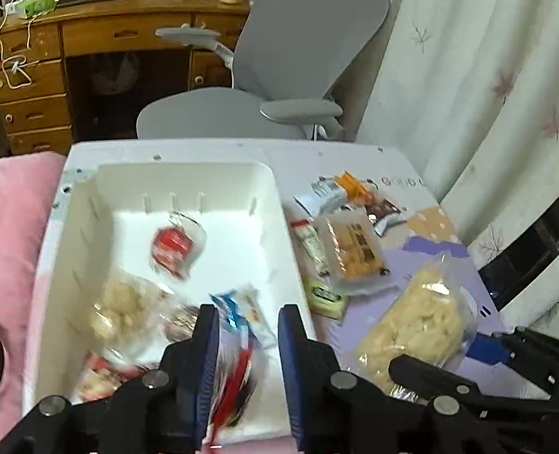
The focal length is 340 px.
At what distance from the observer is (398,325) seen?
0.189 meters

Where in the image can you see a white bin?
(290, 237)

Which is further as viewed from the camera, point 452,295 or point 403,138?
point 403,138

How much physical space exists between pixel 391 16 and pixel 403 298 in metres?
0.777

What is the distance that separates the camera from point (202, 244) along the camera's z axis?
1.422 feet

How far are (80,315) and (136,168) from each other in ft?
0.630

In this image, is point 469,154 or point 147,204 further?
point 469,154

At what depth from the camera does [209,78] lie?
123.7 centimetres

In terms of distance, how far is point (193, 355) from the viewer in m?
0.090

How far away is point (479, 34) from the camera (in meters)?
0.468

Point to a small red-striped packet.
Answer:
(237,378)

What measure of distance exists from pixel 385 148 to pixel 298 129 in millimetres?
385

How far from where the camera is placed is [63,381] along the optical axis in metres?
0.253

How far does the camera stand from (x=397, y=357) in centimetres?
17.8

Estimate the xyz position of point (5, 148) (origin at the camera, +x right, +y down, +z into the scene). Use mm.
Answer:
(-1212, -362, 1133)

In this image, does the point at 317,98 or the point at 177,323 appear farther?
the point at 317,98

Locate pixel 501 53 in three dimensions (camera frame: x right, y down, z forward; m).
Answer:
(0.381, -0.286, 0.426)

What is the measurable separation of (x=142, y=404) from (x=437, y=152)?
0.677 meters

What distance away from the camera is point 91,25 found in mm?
916
